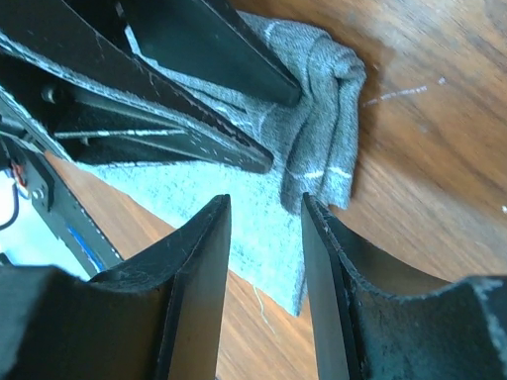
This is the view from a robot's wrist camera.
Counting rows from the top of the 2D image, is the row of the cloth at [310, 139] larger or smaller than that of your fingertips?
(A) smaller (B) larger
A
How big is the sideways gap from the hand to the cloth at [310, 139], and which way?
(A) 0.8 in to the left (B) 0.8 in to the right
B
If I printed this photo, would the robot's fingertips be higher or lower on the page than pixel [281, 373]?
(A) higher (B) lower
A
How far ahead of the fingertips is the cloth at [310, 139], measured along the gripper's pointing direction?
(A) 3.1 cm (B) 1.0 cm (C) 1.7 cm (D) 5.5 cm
A
